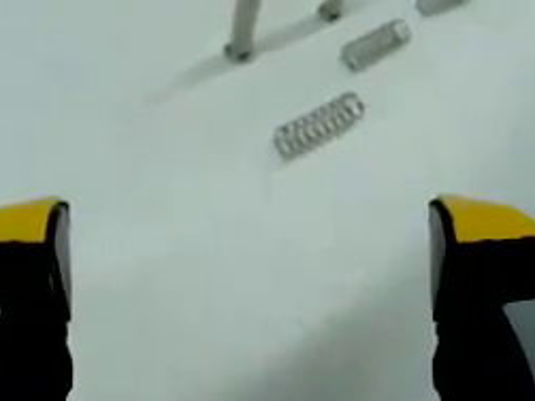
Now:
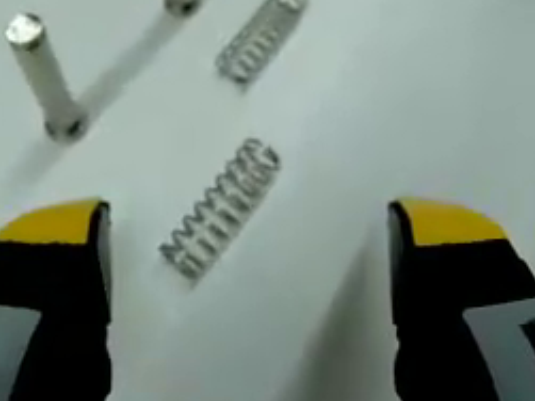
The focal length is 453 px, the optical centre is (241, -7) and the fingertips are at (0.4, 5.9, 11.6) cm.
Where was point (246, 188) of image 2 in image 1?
[337, 121]
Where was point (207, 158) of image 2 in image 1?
[320, 96]
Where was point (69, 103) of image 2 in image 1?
[249, 38]
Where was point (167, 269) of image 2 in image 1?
[271, 148]
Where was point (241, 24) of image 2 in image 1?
[365, 32]
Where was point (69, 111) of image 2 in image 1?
[245, 44]
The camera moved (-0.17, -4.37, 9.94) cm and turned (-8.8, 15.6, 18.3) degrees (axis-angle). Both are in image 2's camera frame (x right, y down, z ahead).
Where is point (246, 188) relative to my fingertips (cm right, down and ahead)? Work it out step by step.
Match in image 1: (337, 121)
Lens distortion: large, but it mostly cancels out here
Corrected for the turn = (337, 121) rotated by (8.8, -15.6, -18.3) degrees = (236, 31)
Shift in y = 31 - 188 = -157 px
Pixels from centre = 31 - (-7) = 38 px
Depth = (focal length × move down - pixels from centre × move ahead) / shift = (453 × (-4.37) - 38 × 9.94) / (-157) = (-1979.61 - 377.72) / (-157) = -2357.33 / (-157) = 15.0 cm
Right of the camera ≈ 0.2 cm
Down from the camera ≈ 6.9 cm
Offset = (right, down, depth) - fingertips = (0.2, 6.9, 15.0) - (0.4, 5.9, 11.6) = (-0.2, 1.0, 3.4) cm
Between the fingers? no
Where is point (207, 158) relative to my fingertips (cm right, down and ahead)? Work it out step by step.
Match in image 1: (320, 96)
Lens distortion: small
Corrected for the turn = (320, 96) rotated by (8.8, -15.6, -18.3) degrees = (214, 15)
Shift in y = 15 - 158 = -143 px
Pixels from centre = 15 - (-7) = 22 px
Depth = (focal length × move down - pixels from centre × move ahead) / shift = (453 × (-4.37) - 22 × 9.94) / (-143) = (-1979.61 - 218.68) / (-143) = -2198.29 / (-143) = 15.4 cm
Right of the camera ≈ -1.2 cm
Down from the camera ≈ 5.9 cm
Offset = (right, down, depth) - fingertips = (-1.2, 5.9, 15.4) - (0.4, 5.9, 11.6) = (-1.6, 0.0, 3.8) cm
Between the fingers? no
